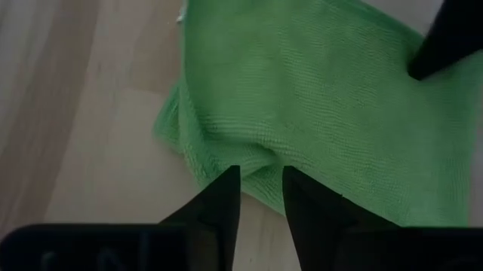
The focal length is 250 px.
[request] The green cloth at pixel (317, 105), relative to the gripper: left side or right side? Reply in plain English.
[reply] That's right.
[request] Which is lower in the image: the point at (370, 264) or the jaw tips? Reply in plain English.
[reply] In the image, the point at (370, 264) appears lower than the jaw tips.
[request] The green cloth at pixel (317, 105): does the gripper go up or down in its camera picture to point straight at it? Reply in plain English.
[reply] Go up.
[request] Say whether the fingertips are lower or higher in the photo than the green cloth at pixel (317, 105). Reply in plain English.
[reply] In the photo, the fingertips appear lower than the green cloth at pixel (317, 105).
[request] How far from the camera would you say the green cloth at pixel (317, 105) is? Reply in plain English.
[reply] I'd say 6.0 inches.
